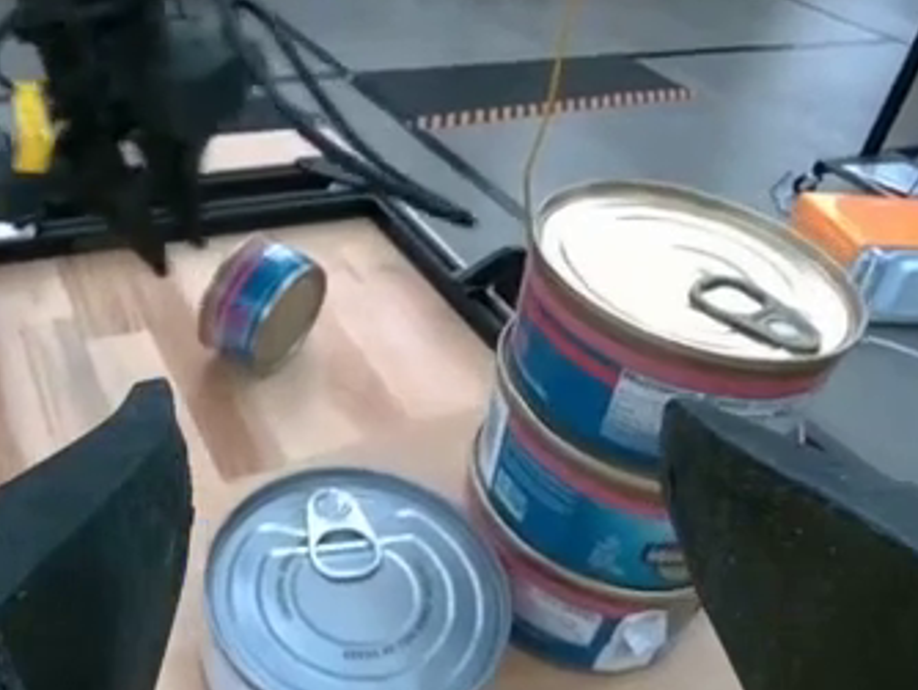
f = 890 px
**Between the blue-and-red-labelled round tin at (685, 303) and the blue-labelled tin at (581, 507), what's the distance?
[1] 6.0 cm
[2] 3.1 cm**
[1]

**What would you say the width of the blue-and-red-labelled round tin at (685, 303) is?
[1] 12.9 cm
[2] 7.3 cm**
[2]

